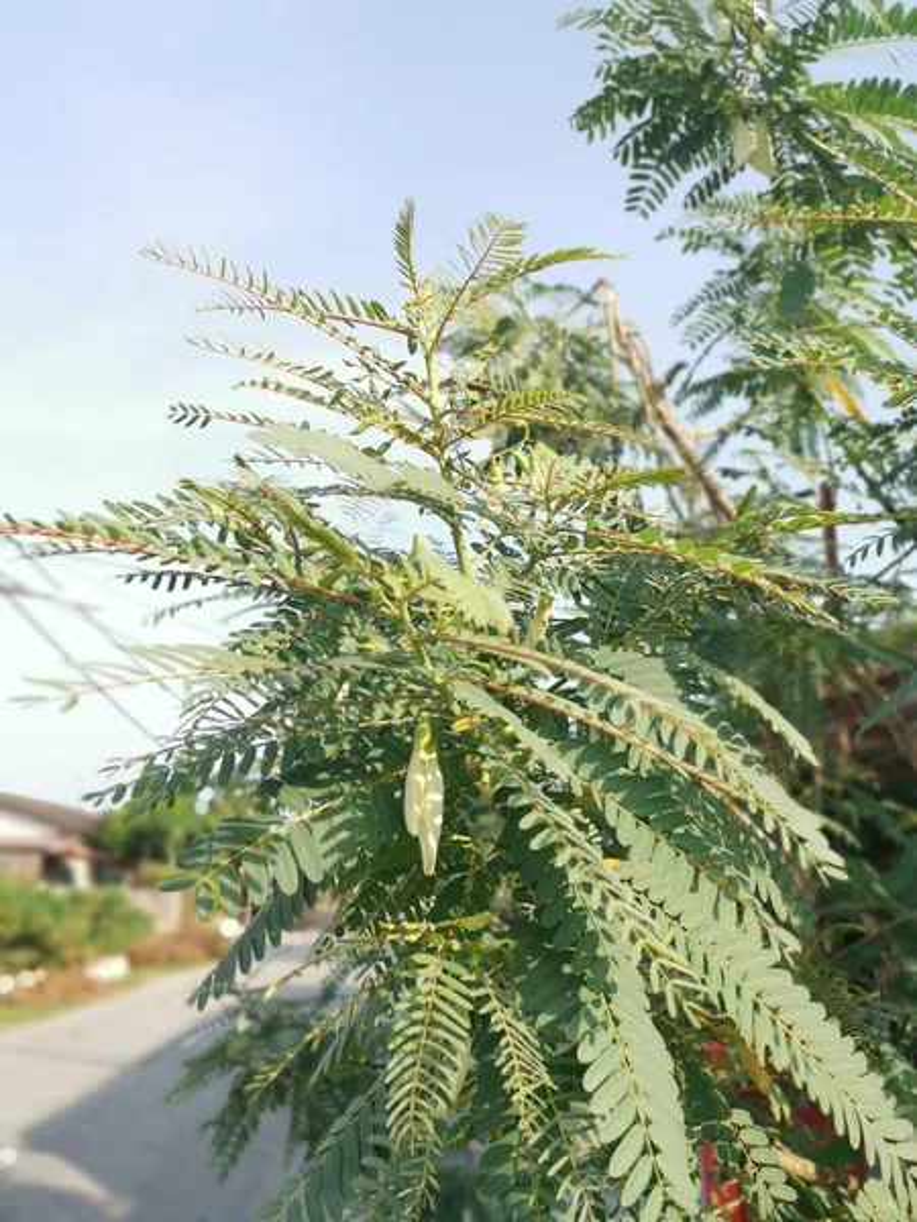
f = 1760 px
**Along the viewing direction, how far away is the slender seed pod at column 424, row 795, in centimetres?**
I'd say 77.3 cm.

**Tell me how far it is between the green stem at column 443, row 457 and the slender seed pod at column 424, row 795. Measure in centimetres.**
About 19.9 cm, straight-line.

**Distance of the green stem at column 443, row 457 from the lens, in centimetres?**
Roughly 89.2 cm from the viewpoint.

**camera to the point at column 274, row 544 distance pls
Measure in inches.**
32.2 in from the camera.

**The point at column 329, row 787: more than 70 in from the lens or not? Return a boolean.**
False

